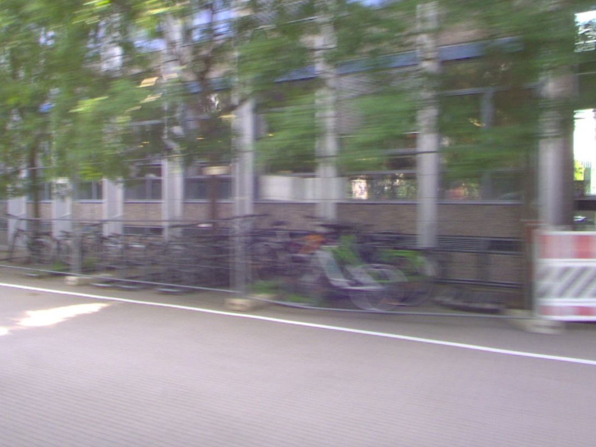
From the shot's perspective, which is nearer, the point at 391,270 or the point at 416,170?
the point at 391,270

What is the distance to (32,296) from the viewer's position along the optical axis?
24.9ft

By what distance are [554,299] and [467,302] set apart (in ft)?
3.53

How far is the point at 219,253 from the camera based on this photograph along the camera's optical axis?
9480 millimetres

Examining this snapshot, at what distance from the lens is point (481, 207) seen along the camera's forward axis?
44.2 feet

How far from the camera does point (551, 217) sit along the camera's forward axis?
12.3m

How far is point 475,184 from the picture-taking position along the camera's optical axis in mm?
5060

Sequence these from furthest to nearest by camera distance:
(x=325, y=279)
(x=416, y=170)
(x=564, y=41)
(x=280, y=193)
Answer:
(x=416, y=170) > (x=325, y=279) > (x=280, y=193) > (x=564, y=41)

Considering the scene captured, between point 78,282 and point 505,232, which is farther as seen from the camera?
point 505,232

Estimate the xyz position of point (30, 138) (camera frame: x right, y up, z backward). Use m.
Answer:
(-4.80, 1.47, -9.20)

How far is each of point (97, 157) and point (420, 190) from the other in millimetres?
9569

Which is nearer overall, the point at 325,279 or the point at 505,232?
the point at 325,279

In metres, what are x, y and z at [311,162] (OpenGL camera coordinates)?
(0.11, 0.54, -4.95)

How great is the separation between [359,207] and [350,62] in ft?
31.8

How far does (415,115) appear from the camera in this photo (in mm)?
5383

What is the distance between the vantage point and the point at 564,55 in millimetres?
4699

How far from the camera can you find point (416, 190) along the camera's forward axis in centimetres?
1424

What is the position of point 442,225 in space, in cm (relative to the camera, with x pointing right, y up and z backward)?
(358, -3, -1390)

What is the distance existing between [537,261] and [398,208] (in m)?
6.70

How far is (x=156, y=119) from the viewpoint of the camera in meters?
6.42

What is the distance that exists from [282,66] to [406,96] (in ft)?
4.05

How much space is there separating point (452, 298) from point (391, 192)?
21.7 feet

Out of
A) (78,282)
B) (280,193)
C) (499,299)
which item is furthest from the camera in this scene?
(78,282)
